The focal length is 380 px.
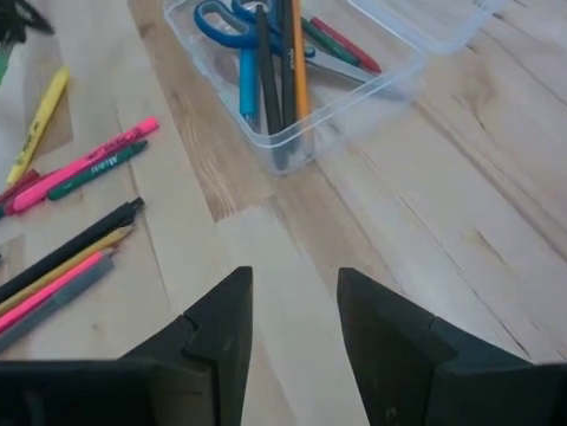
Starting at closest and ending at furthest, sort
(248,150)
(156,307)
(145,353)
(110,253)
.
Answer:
(145,353)
(156,307)
(110,253)
(248,150)

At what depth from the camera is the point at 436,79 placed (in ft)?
0.915

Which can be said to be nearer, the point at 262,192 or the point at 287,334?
the point at 287,334

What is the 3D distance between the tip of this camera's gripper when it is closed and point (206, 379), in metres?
0.060

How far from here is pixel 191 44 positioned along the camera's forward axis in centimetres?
36.2

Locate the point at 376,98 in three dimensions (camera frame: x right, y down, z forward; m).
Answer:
(0.066, -0.082, 0.281)

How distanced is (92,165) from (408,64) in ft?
0.833

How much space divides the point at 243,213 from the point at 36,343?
15.5 cm

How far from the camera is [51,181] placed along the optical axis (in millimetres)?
292

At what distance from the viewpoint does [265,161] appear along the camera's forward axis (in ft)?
0.889

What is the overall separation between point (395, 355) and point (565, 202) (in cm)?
19.7

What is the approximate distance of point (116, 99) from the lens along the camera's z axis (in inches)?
13.43

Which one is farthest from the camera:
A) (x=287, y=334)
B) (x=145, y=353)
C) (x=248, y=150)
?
(x=248, y=150)

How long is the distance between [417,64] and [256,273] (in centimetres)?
19.6

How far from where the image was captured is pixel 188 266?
239mm

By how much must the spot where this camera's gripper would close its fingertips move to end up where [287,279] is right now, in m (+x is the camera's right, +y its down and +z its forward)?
(-0.002, 0.019, 0.113)

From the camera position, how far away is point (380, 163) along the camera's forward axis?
0.251m

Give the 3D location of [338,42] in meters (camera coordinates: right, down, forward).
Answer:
(0.044, -0.138, 0.314)

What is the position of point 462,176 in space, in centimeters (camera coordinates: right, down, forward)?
(10.7, -2.1, 23.6)

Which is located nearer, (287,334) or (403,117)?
(287,334)

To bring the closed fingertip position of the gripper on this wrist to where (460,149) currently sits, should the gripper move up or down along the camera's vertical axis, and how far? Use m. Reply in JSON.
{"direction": "up", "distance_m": 0.059}

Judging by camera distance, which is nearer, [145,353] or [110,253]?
[145,353]

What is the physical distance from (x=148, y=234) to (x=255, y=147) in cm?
9.8

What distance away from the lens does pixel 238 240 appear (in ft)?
0.794

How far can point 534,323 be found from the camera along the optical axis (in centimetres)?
18.8

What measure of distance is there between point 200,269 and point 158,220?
0.171 ft

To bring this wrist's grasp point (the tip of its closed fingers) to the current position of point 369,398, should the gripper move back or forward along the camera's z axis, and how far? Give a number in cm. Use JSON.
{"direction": "back", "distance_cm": 2.4}
